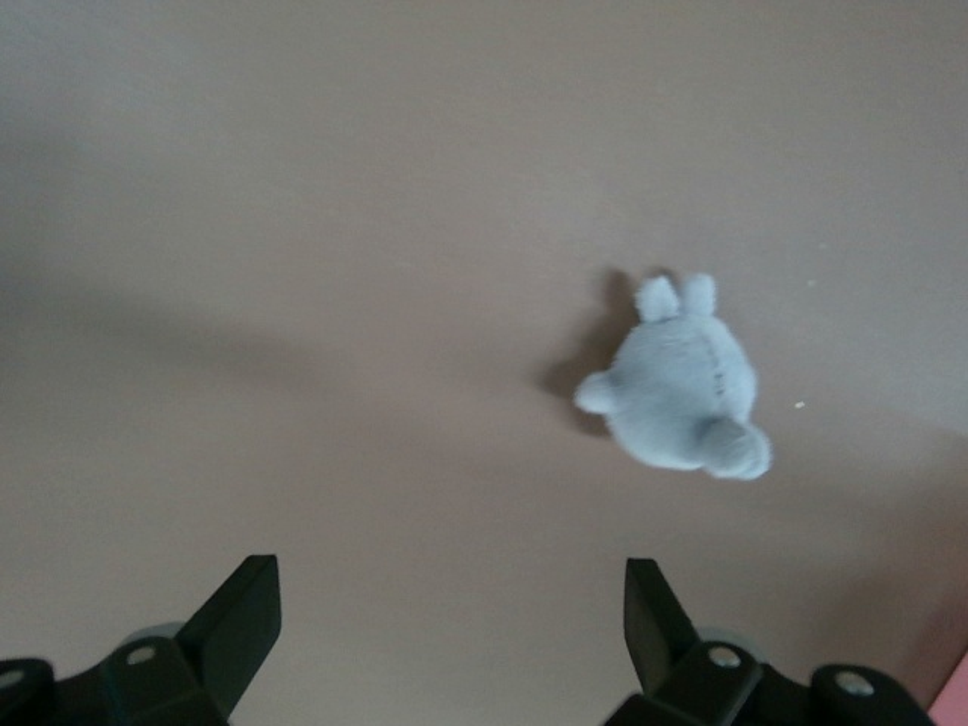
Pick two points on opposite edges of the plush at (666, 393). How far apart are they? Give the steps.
Actual size ≈ 8.9 cm
Edge pixels: (606, 421), (748, 357)
Apparent size = √((748 − 606)² + (421 − 357)²) = 156 px
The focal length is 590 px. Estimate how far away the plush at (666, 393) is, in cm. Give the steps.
Depth = focal length × actual size / apparent size = 590 × 8.9 / 156 = 33.7 cm
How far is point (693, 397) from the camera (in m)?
0.316
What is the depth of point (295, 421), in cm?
34.0
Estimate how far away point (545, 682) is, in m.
0.426
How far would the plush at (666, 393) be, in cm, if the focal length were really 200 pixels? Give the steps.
Depth = focal length × actual size / apparent size = 200 × 8.9 / 156 = 11.4 cm
